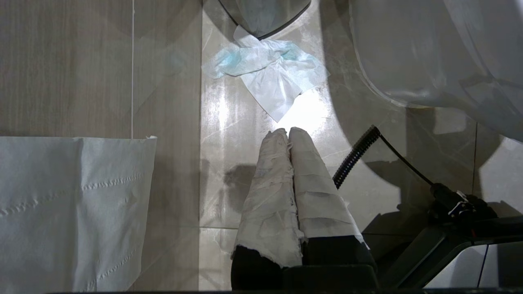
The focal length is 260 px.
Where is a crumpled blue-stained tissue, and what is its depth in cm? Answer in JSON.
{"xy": [269, 73], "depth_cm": 59.3}
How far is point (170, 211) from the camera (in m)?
0.462
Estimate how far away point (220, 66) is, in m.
0.599
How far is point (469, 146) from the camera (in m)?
0.582
